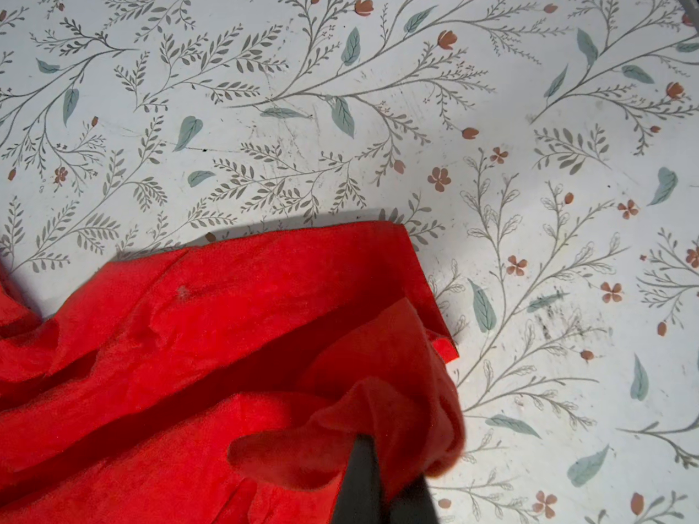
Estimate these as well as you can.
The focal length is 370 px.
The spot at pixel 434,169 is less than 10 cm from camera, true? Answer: No
